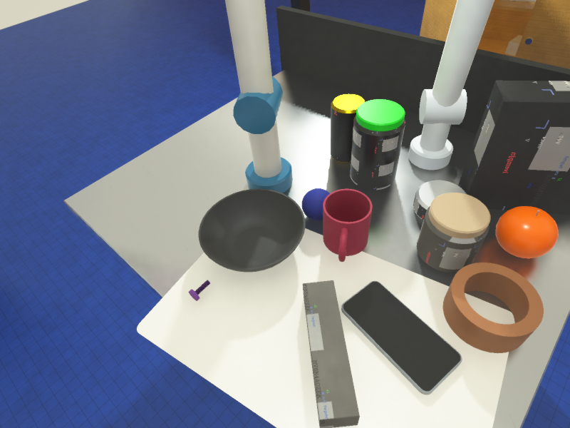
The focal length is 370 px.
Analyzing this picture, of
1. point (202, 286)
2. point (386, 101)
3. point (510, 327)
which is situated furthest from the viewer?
point (386, 101)

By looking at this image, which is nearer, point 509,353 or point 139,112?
point 509,353

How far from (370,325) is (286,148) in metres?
0.44

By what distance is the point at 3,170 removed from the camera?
6.456ft

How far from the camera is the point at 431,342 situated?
0.48m

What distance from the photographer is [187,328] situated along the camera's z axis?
53.0 cm

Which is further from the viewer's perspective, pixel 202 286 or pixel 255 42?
pixel 202 286

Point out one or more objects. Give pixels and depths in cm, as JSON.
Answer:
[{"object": "bowl", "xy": [251, 230], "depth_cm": 64.4}, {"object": "mug", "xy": [346, 211], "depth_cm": 62.1}, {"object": "jar", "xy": [452, 231], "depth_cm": 49.6}]

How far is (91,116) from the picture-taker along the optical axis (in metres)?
2.29

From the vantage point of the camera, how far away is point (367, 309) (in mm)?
519

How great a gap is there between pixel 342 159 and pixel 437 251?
11.37 inches

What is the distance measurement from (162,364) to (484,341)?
101.8 centimetres

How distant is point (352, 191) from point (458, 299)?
0.714 ft

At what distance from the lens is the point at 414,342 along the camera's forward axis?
18.95 inches

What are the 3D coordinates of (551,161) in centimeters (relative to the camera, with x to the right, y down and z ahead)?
(40.0, -7.8, 55.0)

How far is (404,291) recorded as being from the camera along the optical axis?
21.38 inches

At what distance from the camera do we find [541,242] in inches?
20.37

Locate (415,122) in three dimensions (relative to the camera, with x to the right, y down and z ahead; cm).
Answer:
(29.5, -20.8, 83.3)
